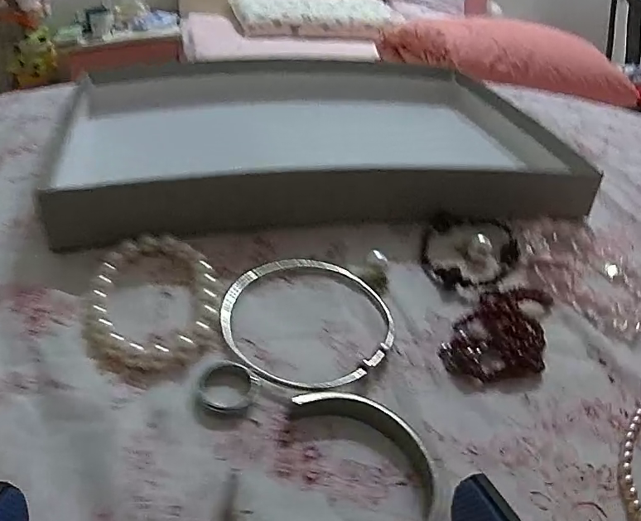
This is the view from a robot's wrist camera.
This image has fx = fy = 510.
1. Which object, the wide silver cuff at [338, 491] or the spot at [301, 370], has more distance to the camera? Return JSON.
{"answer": "spot at [301, 370]"}
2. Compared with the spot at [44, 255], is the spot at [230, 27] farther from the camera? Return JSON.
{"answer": true}
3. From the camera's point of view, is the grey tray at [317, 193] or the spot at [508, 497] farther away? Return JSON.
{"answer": "grey tray at [317, 193]"}
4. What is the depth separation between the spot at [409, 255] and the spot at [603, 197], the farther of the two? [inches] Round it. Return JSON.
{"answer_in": 4}
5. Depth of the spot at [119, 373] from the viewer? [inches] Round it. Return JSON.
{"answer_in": 7}
